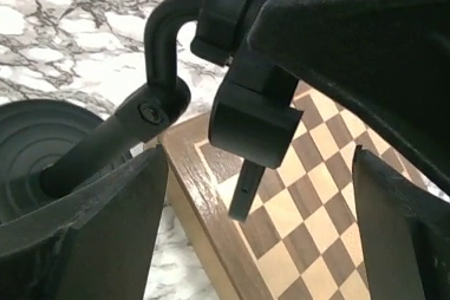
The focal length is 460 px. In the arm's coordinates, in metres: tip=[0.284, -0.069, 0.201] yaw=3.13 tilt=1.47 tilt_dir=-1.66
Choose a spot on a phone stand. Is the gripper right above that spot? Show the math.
Phone stand: at (4, 168)
Spot straight below the gripper: (63, 266)
Error right in the picture ≈ -0.049 m
Error up in the picture ≈ 0.043 m
Picture right, in the arm's axes = (cos(yaw), sin(yaw)) = (cos(3.13), sin(3.13)) = (-1.000, 0.012)
Picture up, in the arm's axes = (-sin(yaw), cos(yaw)) = (-0.012, -1.000)
Move = error right × picture right + error up × picture up = -0.049 × (-1.000, 0.012) + 0.043 × (-0.012, -1.000) = (0.048, -0.044) m
Target = tip + move = (0.284, -0.069) + (0.048, -0.044) = (0.332, -0.113) m
Distance to move = √(0.048² + (-0.044)²) = 0.065 m
Lined up (within 0.02 m)? 0.065 ≥ 0.02, so no
